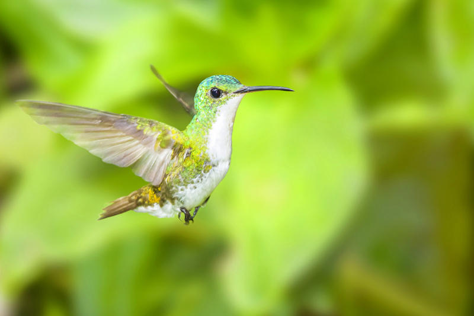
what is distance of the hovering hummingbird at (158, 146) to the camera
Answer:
Roughly 267 millimetres.
